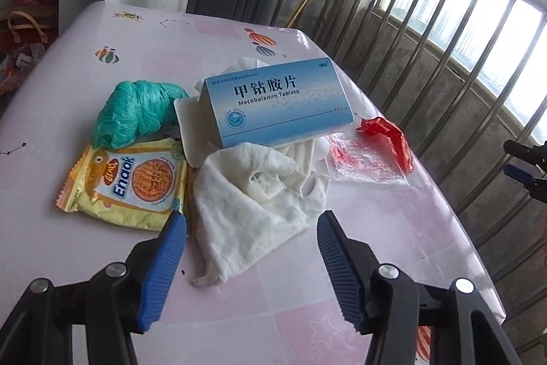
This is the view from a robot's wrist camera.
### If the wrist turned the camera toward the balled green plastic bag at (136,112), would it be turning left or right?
left

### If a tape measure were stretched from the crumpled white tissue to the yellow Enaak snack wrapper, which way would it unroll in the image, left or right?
left

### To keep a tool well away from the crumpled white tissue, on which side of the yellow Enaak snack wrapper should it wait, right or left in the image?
left

